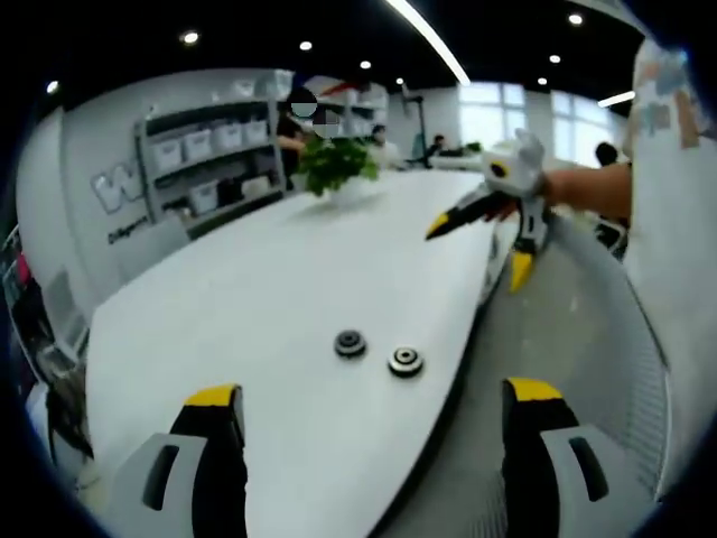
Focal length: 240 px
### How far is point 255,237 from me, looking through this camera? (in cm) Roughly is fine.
Approx. 80 centimetres.

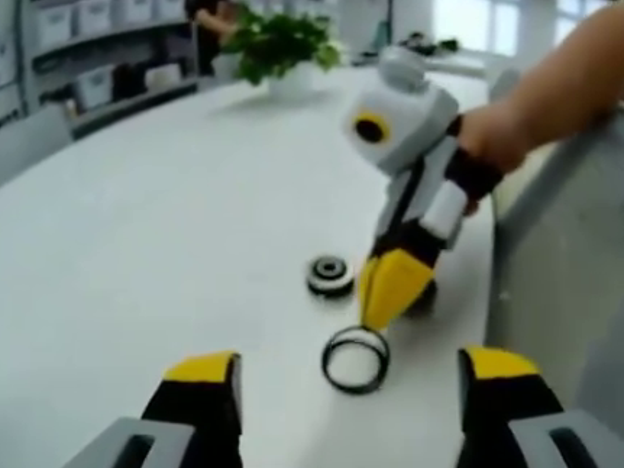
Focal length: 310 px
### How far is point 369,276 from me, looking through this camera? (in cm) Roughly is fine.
Approx. 19 centimetres.

